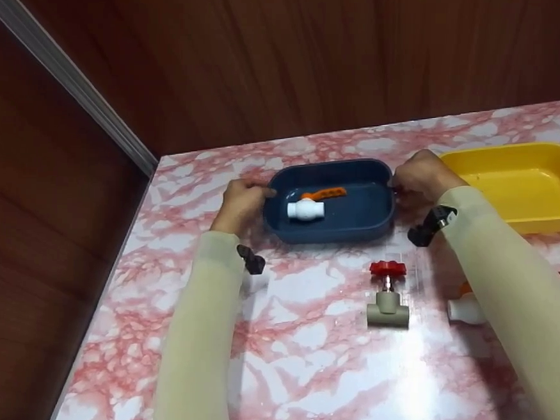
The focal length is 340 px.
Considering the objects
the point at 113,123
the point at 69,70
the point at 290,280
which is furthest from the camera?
the point at 113,123

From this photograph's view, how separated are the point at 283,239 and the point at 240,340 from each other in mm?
201

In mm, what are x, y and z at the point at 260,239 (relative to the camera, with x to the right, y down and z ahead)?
(-39, 61, 697)

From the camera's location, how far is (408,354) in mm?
487

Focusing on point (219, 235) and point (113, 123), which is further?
point (113, 123)

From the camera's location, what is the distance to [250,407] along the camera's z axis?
51.7cm

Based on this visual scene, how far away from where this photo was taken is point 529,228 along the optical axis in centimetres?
52.9

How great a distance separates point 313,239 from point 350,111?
0.323 metres

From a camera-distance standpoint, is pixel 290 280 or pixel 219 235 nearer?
pixel 219 235

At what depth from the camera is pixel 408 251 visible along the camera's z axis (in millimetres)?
578

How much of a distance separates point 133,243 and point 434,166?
2.146 feet

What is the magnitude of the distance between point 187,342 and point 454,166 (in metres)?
0.531

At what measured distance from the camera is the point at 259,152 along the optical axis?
0.849 meters

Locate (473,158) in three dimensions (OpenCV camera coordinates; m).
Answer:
(0.352, -0.095, 0.582)

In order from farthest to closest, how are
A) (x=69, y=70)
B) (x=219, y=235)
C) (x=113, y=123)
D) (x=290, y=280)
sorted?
(x=113, y=123), (x=69, y=70), (x=290, y=280), (x=219, y=235)

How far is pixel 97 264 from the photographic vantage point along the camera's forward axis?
0.823 metres

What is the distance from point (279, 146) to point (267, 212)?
0.742 feet

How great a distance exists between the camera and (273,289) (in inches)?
24.39

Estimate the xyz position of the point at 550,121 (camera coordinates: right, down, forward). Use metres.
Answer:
(0.559, -0.184, 0.645)

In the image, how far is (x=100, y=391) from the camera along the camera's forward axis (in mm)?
609

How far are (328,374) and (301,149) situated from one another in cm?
50.2

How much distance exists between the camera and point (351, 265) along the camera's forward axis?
23.54 inches
